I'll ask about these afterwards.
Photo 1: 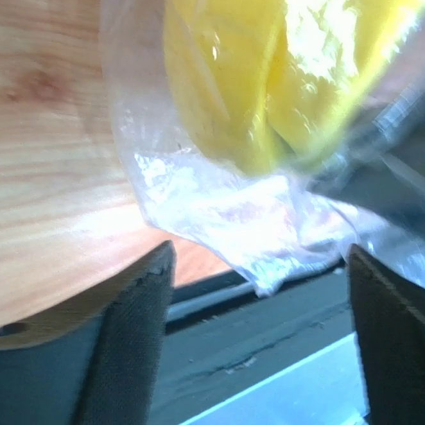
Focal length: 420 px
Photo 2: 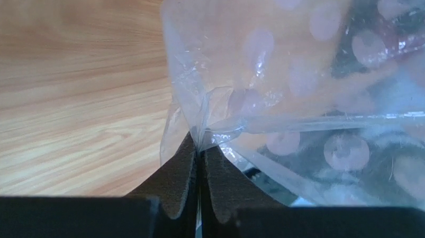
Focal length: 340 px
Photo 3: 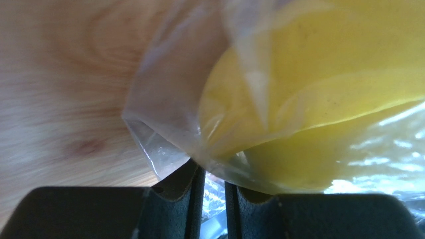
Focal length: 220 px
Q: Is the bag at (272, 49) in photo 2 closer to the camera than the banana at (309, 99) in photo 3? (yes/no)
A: No.
